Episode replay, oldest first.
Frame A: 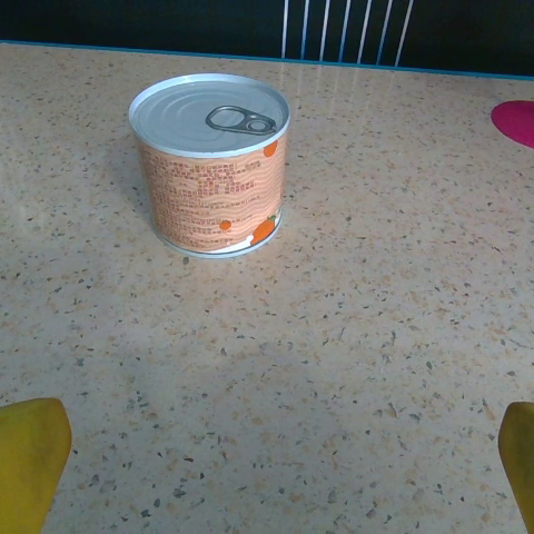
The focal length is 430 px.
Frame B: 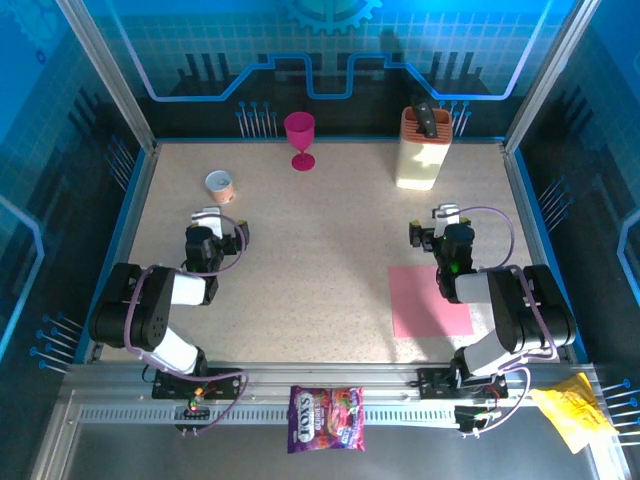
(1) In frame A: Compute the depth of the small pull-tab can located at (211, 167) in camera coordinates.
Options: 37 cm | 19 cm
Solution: 19 cm
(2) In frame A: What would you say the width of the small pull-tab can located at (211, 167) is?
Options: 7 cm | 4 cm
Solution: 7 cm
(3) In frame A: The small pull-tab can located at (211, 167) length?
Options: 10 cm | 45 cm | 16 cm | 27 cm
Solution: 10 cm
